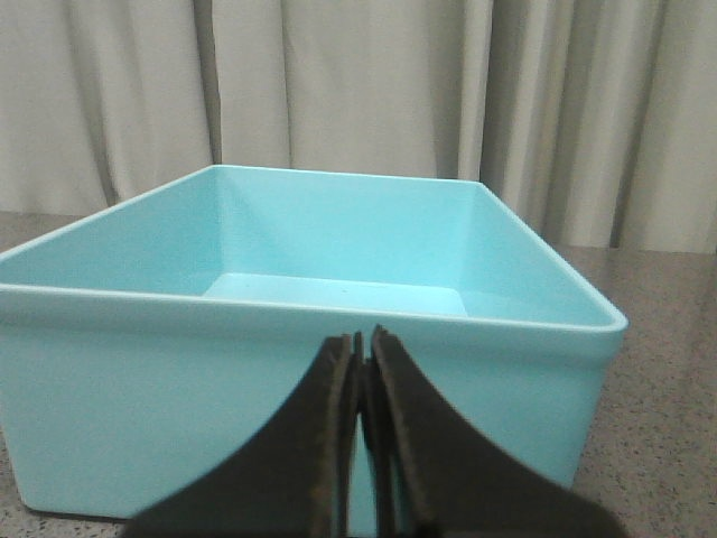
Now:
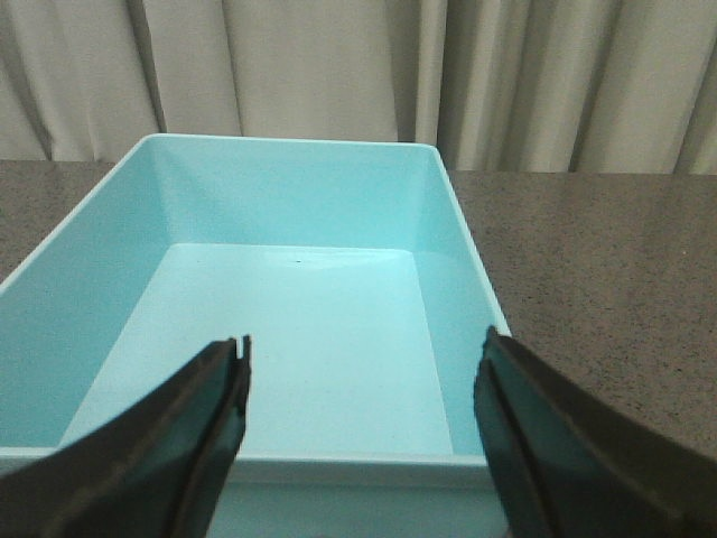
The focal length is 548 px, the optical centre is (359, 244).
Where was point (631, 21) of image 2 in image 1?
[662, 103]
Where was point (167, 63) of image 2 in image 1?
[232, 126]
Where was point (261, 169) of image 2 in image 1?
[315, 201]
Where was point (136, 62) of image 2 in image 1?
[204, 126]
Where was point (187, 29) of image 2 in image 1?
[253, 97]
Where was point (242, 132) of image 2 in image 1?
hidden
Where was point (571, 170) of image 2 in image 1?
[613, 246]
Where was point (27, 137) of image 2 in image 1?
[95, 192]
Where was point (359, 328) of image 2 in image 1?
hidden
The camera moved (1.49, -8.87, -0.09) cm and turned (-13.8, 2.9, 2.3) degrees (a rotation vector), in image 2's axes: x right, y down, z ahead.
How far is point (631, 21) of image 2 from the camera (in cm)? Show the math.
Same point in image 1: (662, 103)
Lens distortion: small
Without the rotation = (662, 103) rotated by (13.8, -2.9, -2.3) degrees = (646, -57)
Parallax in y = -57 - 21 = -78 px
Pixels from centre = -57 - 244 = -301 px
Depth = (focal length × move down - pixels from centre × move ahead) / parallax = (548 × (-8.87) - (-301) × (-0.09)) / (-78) = (-4860.76 - 27.09) / (-78) = -4887.85 / (-78) = 62.7 cm
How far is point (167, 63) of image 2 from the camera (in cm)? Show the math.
Same point in image 1: (232, 126)
Lens distortion: small
Without the rotation = (232, 126) rotated by (13.8, -2.9, -2.3) degrees = (182, -19)
Parallax in y = -19 - 63 = -82 px
Pixels from centre = -19 - 244 = -263 px
Depth = (focal length × move down - pixels from centre × move ahead) / parallax = (548 × (-8.87) - (-263) × (-0.09)) / (-82) = (-4860.76 - 23.67) / (-82) = -4884.43 / (-82) = 59.6 cm
